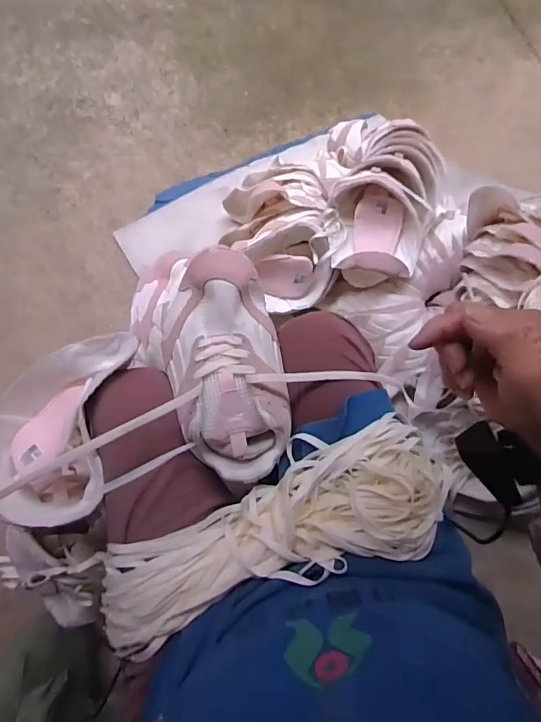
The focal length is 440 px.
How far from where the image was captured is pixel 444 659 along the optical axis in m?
0.34

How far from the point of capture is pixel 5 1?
1.30 meters

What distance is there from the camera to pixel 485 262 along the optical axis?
0.77 metres

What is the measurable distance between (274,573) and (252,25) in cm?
150.1

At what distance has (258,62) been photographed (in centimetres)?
125.5

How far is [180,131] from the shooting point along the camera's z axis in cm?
117.0

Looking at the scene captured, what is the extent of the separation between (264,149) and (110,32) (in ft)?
2.16

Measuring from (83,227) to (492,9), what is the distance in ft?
4.69

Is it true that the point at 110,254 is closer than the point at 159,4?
Yes

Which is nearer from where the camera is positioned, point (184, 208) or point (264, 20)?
point (184, 208)

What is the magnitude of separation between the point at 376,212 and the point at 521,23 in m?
1.08

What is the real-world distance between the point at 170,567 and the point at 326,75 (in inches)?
52.24

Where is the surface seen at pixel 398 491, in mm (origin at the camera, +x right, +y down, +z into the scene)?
(127, 129, 437)

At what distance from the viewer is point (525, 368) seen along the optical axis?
0.27 m

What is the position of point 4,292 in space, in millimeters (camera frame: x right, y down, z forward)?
(-624, -160, 1034)

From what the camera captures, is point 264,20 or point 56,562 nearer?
point 56,562

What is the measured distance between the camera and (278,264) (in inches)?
32.10

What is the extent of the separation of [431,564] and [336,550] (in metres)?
0.10

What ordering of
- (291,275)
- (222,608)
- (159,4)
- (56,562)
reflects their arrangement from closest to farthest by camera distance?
(222,608), (56,562), (291,275), (159,4)

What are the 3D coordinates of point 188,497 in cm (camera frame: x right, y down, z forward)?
(-8.7, 14.6, 46.9)

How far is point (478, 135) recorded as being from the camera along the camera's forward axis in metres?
1.21

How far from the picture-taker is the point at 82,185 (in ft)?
3.66

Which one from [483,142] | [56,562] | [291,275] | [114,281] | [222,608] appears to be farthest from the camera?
[483,142]
